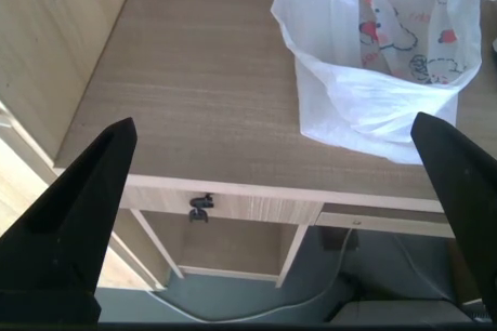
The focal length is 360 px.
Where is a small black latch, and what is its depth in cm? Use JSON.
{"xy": [199, 202], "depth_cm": 42.0}
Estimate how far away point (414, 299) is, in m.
0.933
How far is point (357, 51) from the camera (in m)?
0.473
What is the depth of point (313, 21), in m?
0.469
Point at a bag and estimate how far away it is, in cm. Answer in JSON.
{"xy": [375, 10], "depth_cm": 50.4}
